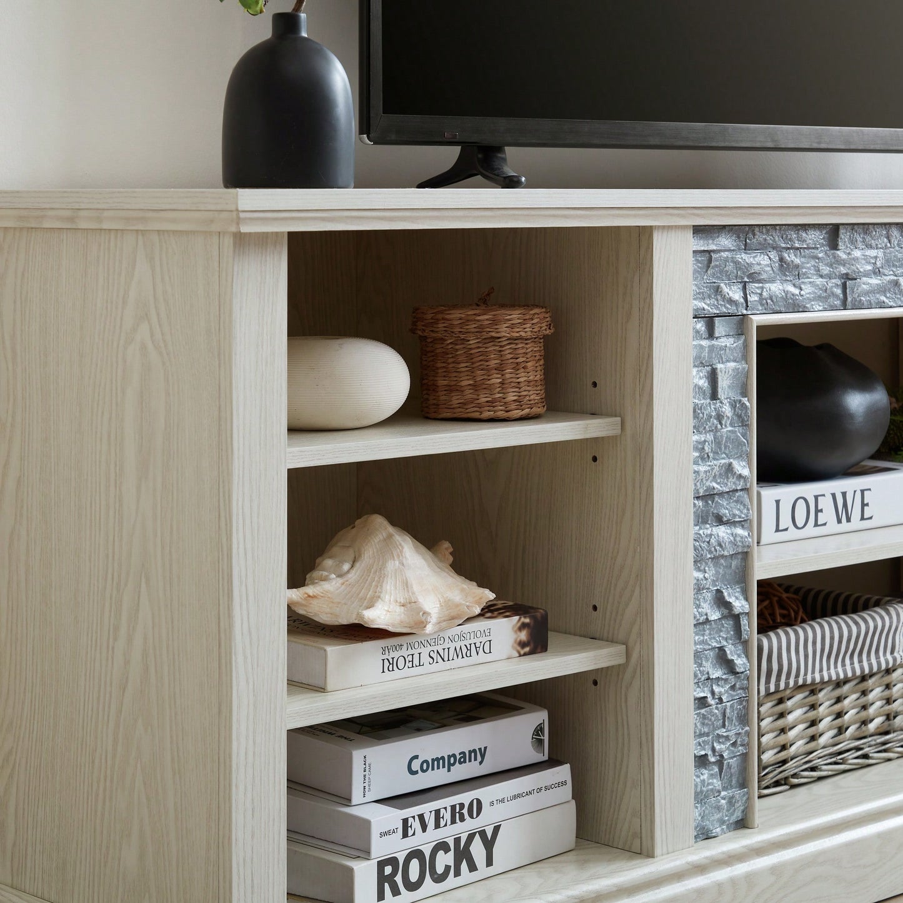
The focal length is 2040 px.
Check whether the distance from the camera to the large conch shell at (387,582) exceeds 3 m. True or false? False.
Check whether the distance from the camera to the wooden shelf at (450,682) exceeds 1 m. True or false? True.
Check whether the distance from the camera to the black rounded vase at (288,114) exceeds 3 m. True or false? False.
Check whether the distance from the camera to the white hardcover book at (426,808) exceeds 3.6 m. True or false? False.
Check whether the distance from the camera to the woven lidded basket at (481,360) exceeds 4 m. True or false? False.
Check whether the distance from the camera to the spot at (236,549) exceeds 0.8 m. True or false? True.
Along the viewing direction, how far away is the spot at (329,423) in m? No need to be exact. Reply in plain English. Measured from the camera, the spot at (329,423) is 1.8 m away.
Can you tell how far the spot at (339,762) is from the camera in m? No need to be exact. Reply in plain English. From the viewpoint of this photo, the spot at (339,762) is 1.8 m away.
